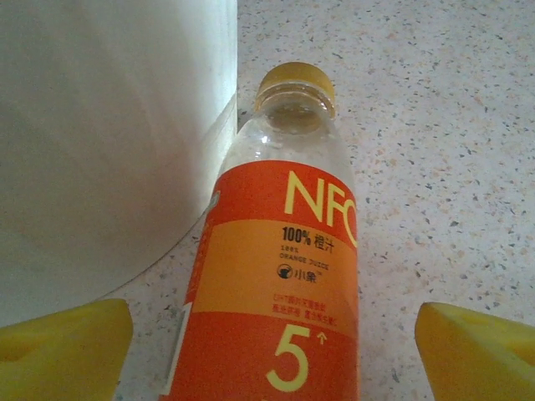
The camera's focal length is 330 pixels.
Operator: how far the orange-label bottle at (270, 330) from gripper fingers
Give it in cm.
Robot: 1.3cm
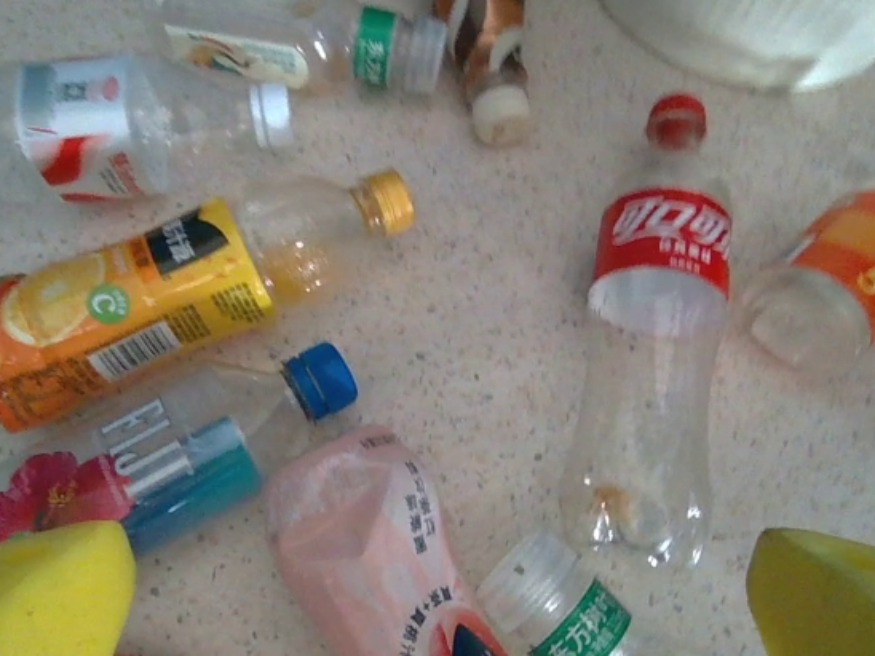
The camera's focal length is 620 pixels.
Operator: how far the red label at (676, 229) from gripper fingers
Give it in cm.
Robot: 22.6cm
